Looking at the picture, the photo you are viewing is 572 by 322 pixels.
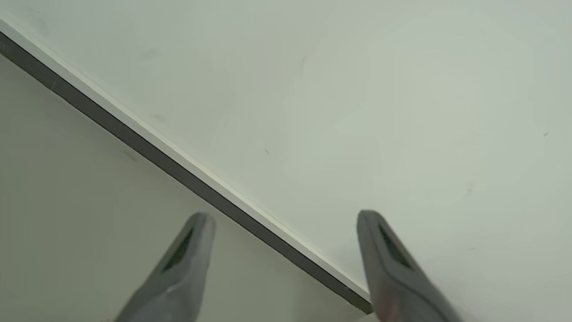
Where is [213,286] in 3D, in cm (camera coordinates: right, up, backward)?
(-14.2, -24.8, -67.7)

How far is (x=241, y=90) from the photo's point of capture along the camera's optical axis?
26.35 inches

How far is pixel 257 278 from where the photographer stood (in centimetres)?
77.7

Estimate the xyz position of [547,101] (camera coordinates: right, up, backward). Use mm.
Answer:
(461, 105, -632)

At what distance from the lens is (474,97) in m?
0.641

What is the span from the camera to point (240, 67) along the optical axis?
0.647m

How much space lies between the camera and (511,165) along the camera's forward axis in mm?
705

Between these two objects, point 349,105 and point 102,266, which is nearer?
point 102,266

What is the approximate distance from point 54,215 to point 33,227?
0.038m

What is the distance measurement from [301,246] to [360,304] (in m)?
0.283

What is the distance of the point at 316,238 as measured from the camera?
85.4 cm

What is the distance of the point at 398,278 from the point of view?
7.8 centimetres

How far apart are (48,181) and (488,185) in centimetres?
83.1

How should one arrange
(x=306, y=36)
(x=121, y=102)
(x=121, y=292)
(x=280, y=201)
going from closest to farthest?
1. (x=121, y=292)
2. (x=306, y=36)
3. (x=121, y=102)
4. (x=280, y=201)

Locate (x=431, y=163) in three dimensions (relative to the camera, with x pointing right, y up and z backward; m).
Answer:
(0.293, -0.007, -0.719)

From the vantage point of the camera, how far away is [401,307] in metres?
0.073

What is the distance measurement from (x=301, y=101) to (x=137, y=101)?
0.320m

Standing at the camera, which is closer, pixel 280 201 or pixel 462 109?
pixel 462 109

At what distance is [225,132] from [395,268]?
2.165 ft

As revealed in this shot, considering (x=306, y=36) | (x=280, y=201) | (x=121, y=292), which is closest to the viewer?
(x=121, y=292)

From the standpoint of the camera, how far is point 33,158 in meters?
0.580

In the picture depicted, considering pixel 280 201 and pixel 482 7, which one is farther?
pixel 280 201

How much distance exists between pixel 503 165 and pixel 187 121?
0.633 meters
